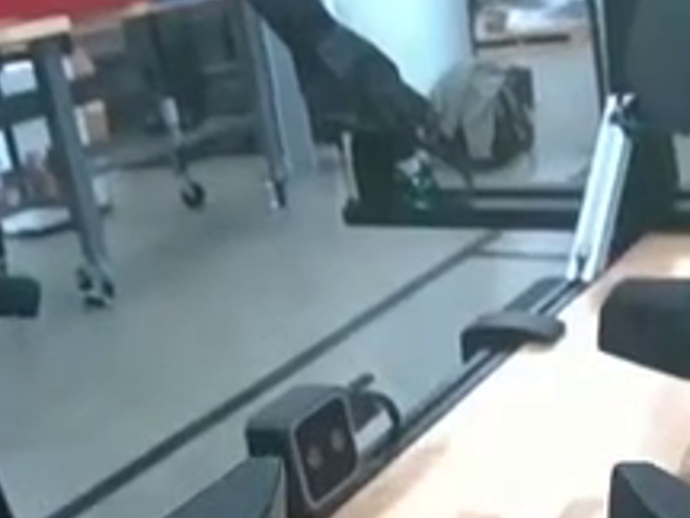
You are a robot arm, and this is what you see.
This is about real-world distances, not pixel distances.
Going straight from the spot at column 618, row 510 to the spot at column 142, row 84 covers 4800 millimeters.
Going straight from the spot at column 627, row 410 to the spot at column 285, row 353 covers 2548 millimeters.
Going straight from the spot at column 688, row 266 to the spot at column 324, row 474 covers 373 millimeters.
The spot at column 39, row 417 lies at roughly 2873 millimeters from the camera.
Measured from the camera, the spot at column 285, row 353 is 3052 millimeters away.
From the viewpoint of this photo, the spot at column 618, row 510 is 102 millimeters away.
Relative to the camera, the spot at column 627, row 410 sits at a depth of 532 millimeters.
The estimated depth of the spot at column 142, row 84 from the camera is 4741 millimeters.
